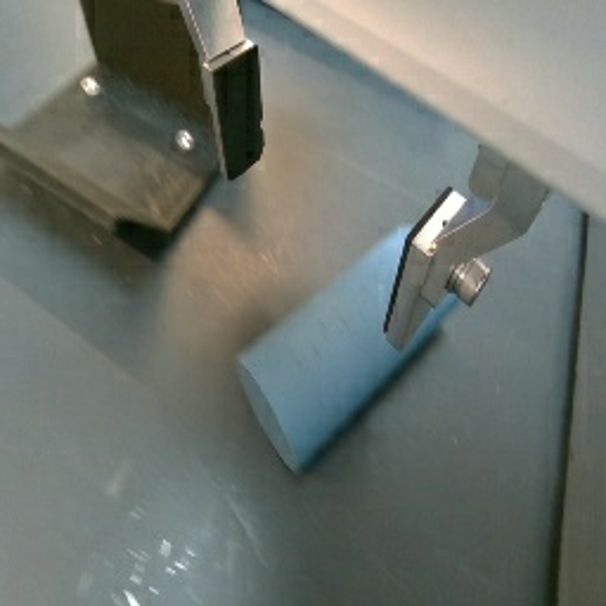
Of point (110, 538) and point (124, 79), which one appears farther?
point (124, 79)

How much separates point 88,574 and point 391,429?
0.413 feet

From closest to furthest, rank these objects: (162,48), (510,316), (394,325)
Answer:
(394,325), (510,316), (162,48)

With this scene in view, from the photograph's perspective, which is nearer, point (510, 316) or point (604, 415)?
point (604, 415)

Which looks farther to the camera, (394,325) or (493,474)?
(493,474)

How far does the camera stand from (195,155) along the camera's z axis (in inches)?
8.74

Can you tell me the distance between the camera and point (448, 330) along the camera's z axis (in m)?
0.19

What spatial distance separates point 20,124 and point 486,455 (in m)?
0.29

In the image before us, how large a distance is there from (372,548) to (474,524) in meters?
0.04

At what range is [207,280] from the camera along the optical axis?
0.630 ft

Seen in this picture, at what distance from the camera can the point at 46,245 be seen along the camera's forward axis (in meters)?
0.19

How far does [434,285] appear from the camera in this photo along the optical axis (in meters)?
0.11

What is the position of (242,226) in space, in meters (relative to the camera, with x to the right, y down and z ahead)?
(-0.030, -0.033, 0.210)

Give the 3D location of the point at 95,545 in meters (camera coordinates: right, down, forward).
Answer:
(-0.075, 0.068, 0.137)

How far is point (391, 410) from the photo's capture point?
16.8 cm

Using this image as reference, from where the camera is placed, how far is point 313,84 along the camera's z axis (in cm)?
27.7

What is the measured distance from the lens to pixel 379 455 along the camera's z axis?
6.25 inches

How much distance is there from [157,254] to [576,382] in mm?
212

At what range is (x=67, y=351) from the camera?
169mm

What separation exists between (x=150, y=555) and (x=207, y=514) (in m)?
0.02

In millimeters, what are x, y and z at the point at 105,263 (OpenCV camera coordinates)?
(-100, -15, 192)

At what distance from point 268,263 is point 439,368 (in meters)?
0.10

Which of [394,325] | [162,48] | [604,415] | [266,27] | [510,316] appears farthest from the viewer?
[266,27]
